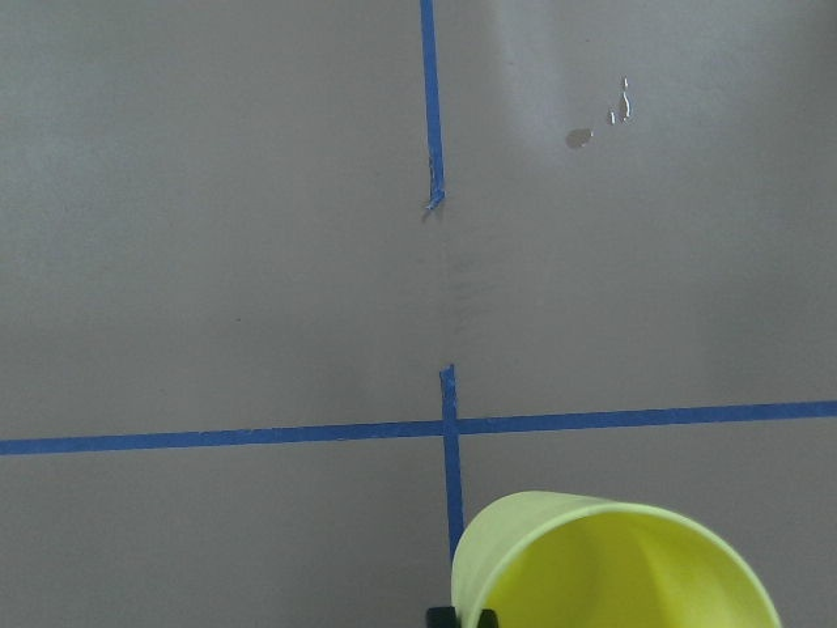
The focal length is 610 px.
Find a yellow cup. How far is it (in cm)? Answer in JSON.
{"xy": [658, 575], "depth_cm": 21.3}
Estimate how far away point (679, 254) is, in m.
0.41
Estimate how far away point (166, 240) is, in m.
0.44
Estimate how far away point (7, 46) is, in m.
0.50
